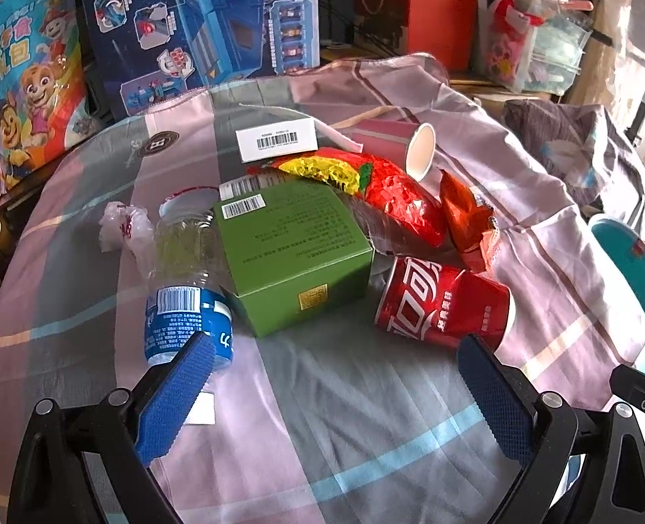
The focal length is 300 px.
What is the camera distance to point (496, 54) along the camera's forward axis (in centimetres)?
52.8

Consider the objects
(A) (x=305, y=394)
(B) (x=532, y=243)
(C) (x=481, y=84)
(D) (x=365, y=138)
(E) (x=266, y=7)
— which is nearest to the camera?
(A) (x=305, y=394)

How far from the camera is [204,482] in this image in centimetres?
15.4

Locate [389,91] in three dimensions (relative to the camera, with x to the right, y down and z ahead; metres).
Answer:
(0.119, -0.309, 0.474)

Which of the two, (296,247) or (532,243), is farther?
(532,243)

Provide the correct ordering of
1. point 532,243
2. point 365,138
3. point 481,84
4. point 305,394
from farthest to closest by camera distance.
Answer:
point 481,84, point 365,138, point 532,243, point 305,394

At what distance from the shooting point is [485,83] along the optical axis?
0.579 m

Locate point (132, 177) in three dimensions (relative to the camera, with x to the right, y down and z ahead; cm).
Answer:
(-29.2, -12.6, 38.1)

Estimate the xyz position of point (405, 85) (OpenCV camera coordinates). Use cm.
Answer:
(15.0, -32.2, 46.8)

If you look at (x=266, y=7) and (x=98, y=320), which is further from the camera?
(x=266, y=7)

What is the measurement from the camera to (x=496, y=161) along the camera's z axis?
0.354 m

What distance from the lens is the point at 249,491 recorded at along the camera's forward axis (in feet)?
0.502

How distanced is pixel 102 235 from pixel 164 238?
0.105 metres

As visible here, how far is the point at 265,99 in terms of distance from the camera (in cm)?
48.9

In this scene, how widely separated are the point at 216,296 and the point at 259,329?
0.042 m

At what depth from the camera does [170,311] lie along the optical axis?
0.557 ft

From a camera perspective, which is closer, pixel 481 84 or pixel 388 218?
pixel 388 218

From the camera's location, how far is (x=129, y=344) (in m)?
0.218

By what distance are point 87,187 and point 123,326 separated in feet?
1.061

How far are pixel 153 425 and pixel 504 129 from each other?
1.657ft

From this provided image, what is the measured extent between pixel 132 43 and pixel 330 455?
0.622m

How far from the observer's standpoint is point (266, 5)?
36.7 centimetres

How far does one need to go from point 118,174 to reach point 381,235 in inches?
17.02
